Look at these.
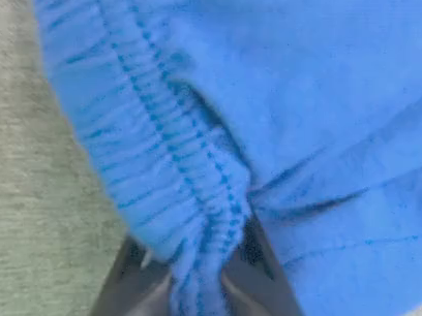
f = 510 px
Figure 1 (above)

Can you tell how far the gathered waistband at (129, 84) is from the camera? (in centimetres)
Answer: 10.4 cm
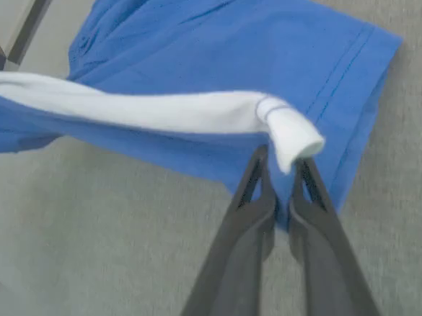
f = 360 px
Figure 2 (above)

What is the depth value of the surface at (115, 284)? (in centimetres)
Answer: 28.8 cm
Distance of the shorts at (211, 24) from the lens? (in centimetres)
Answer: 23.8 cm
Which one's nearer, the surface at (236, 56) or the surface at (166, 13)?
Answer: the surface at (236, 56)
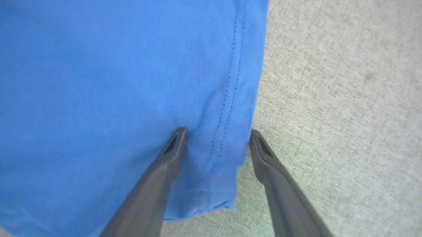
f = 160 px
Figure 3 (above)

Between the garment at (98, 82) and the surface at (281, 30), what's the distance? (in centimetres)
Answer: 11.5 cm
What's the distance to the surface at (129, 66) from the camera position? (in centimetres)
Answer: 9.6 cm
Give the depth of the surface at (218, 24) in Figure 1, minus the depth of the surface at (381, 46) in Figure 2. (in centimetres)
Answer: -4.3 cm
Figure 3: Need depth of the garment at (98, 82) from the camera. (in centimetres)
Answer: 9.5 cm
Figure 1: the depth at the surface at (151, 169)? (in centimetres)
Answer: 10.2 cm
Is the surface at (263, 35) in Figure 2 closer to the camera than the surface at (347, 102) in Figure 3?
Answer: no
